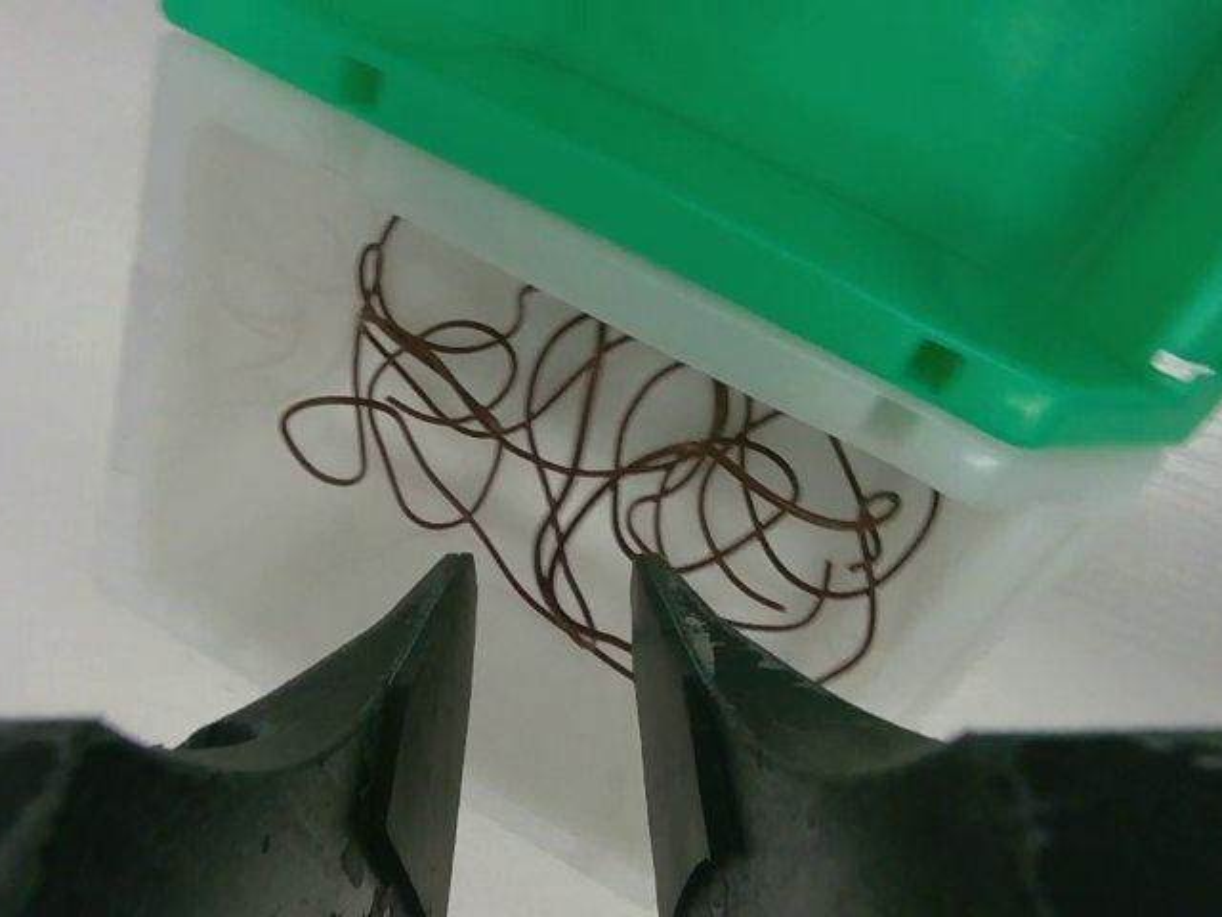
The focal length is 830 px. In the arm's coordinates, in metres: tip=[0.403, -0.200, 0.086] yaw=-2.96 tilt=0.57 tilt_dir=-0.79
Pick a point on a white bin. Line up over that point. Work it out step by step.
White bin: pixel (266, 558)
Spot straight below the gripper: (647, 428)
Offset right in the image ≈ -0.126 m
Offset up in the image ≈ -0.062 m
Image right, in the arm's axes = (cos(yaw), sin(yaw)) = (cos(-2.96), sin(-2.96)) = (-0.984, -0.181)
Image up, in the arm's axes = (-sin(yaw), cos(yaw)) = (0.181, -0.984)
Move = offset right × image right + offset up × image up = -0.126 × (-0.984, -0.181) + (-0.062) × (0.181, -0.984) = (0.113, 0.084) m
New position = tip + move = (0.403, -0.200) + (0.113, 0.084) = (0.516, -0.116) m
Distance to move = √(0.113² + 0.084²) = 0.141 m
Lined up before moving (within 0.02 m)? 0.141 ≥ 0.02, so no
